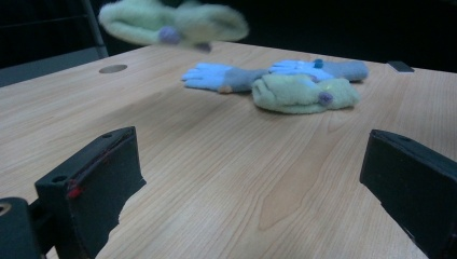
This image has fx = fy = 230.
The mitten @ (222, 78) lies at roughly 326 mm from the camera.
From the mitten @ (222, 78) to the pale green fuzzy felt toy @ (285, 94) it is 110 mm.
In real life, the pale green fuzzy felt toy @ (285, 94) is about 119 mm long.
Looking through the camera, the pale green fuzzy felt toy @ (285, 94) is about 247 mm away.
